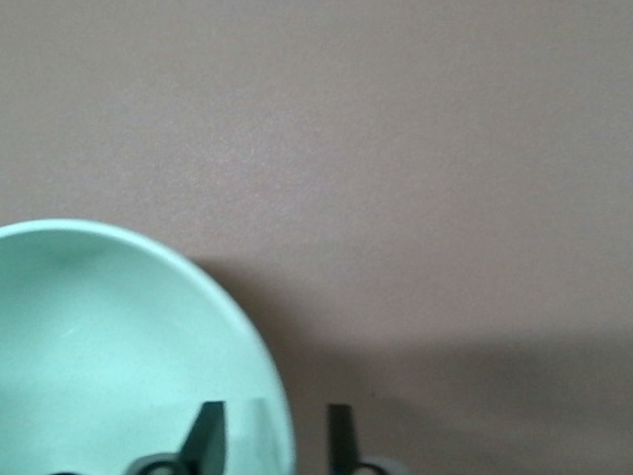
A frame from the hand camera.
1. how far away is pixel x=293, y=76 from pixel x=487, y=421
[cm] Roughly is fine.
15 cm
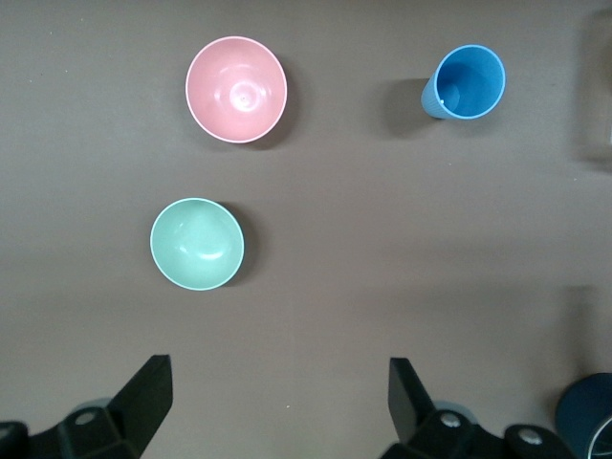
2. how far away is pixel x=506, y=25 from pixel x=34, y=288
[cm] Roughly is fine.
83 cm
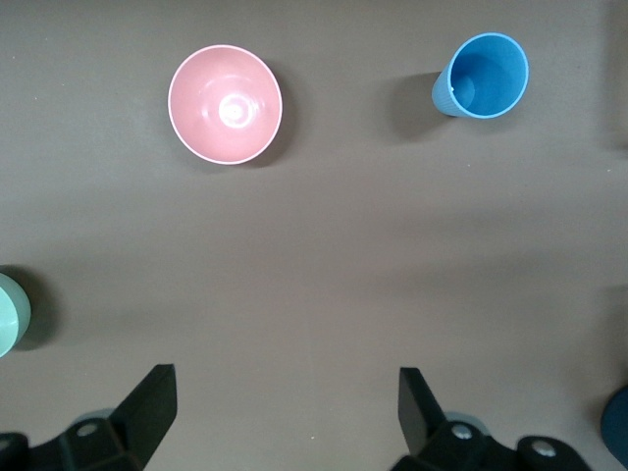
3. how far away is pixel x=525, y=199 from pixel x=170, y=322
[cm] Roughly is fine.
54 cm
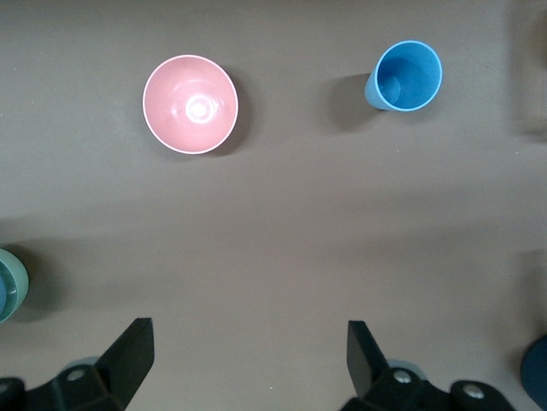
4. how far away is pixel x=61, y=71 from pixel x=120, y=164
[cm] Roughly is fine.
17 cm
